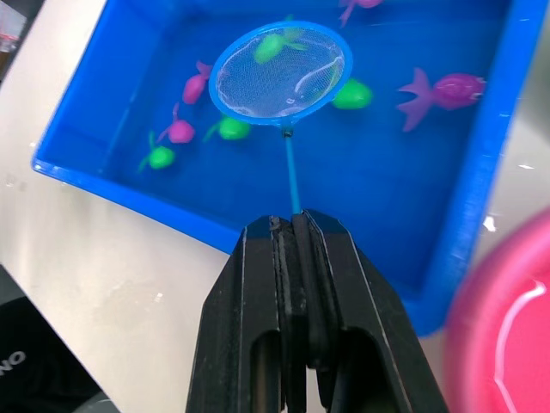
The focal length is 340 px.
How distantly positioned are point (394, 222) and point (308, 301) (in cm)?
12.2

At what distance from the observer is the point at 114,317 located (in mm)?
270

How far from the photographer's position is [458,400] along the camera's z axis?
122 mm

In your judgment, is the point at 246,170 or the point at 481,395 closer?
the point at 481,395

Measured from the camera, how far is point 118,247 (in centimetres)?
29.4

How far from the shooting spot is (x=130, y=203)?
0.193 m

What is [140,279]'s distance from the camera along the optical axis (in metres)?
0.267

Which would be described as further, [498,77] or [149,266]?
[149,266]

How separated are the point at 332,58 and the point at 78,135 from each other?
0.207m

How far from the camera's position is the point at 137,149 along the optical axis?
0.290m

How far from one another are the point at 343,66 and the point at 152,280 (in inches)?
8.03

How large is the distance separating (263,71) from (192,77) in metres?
0.107

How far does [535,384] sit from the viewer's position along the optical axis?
0.399ft

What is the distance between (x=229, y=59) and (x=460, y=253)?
0.495 feet

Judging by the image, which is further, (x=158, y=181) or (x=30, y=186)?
(x=30, y=186)

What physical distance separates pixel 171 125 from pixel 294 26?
5.39 inches

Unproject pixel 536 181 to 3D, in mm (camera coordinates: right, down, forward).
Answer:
(112, -10, 142)

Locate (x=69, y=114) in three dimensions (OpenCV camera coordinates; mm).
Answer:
(-160, -69, 257)

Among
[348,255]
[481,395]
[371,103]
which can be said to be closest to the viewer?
[348,255]

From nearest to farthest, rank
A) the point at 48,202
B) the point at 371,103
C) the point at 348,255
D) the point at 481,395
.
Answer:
the point at 348,255, the point at 481,395, the point at 371,103, the point at 48,202

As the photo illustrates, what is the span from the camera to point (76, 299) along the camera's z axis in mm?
303

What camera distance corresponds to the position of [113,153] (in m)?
0.286

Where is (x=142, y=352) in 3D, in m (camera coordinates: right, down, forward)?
(-0.098, 0.108, 0.243)
